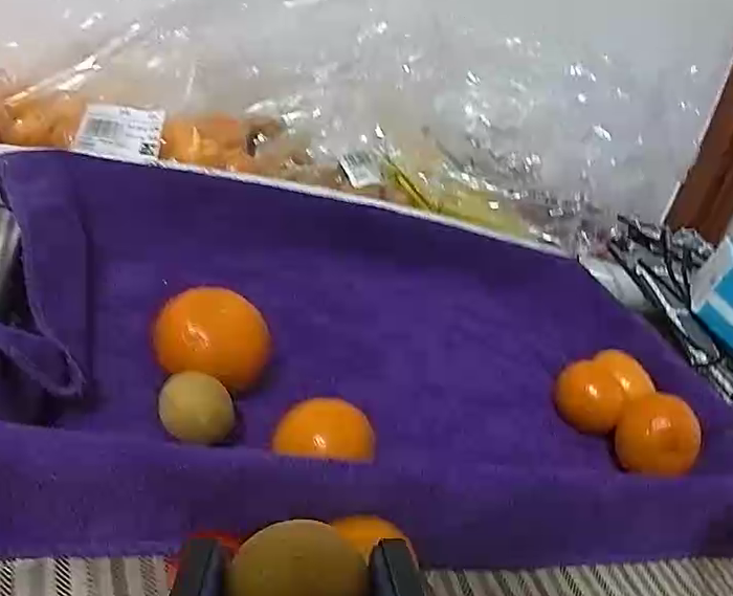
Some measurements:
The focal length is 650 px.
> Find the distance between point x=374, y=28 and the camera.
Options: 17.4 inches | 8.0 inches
17.4 inches
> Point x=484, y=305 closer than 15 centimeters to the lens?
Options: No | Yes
No
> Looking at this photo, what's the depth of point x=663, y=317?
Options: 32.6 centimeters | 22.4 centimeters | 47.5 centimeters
47.5 centimeters
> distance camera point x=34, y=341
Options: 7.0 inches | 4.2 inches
7.0 inches
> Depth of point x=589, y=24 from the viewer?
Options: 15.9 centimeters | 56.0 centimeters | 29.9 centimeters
56.0 centimeters
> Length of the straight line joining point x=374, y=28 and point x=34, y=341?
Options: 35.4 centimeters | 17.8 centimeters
35.4 centimeters
